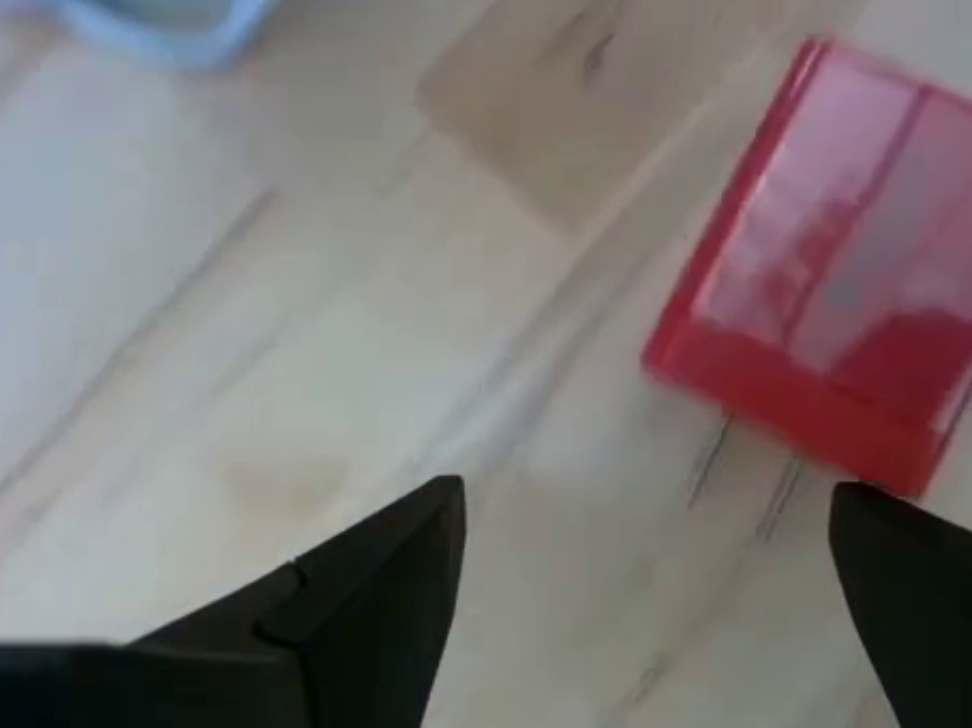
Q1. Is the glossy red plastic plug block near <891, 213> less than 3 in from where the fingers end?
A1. Yes.

